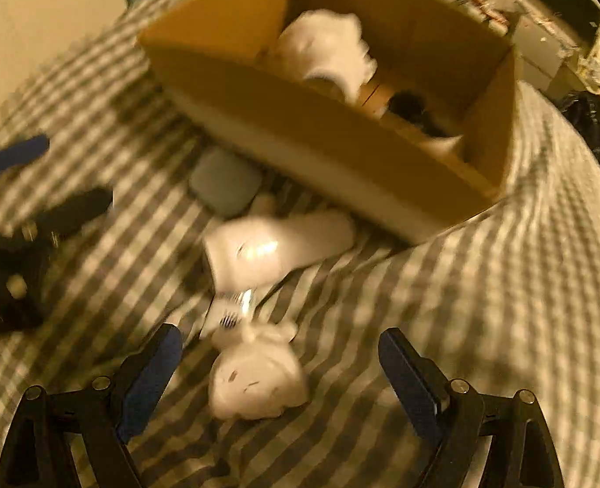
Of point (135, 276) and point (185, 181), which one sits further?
point (185, 181)

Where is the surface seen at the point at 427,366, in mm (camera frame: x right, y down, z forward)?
(45, 42, 78)

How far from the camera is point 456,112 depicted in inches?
7.93

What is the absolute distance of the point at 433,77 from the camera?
197 millimetres

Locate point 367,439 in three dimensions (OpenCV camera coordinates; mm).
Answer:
(29, 78, 84)

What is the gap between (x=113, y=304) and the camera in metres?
0.137

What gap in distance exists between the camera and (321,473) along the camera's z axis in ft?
0.258

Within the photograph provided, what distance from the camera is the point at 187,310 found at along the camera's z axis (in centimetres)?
15.2

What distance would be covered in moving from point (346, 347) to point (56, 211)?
0.154m

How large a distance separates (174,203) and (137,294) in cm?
6.8

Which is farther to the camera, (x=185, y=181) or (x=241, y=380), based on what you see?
(x=185, y=181)

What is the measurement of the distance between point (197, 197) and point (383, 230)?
12.9 centimetres

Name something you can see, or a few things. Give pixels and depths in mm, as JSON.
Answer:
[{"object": "small white figurine", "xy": [257, 382], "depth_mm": 107}]

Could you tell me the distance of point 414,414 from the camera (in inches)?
2.80

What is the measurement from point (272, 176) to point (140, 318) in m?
0.134

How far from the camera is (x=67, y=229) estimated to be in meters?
0.083

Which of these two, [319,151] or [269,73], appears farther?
[319,151]

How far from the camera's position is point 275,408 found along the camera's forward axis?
109mm
